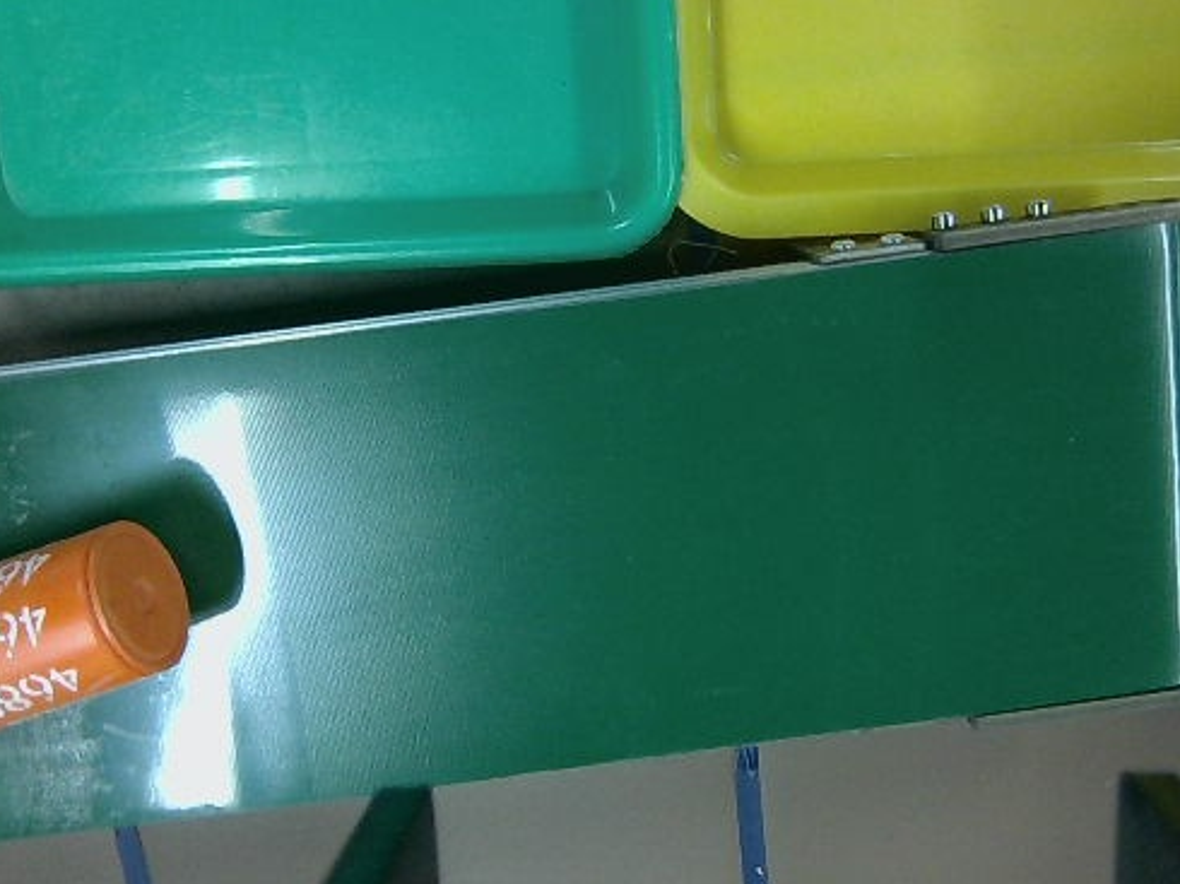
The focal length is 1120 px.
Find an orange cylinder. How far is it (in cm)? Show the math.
Location: (59, 625)
Edge pixels: (11, 560), (60, 706)
Span in the image = √((60 − 11)² + (706 − 560)²) = 154 px
Actual span ≈ 4.5 cm
Depth = focal length × actual span / span in the image = 1120 × 4.5 / 154 = 32.7 cm
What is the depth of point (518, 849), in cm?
44.6
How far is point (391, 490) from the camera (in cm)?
34.1
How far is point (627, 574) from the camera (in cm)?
34.9
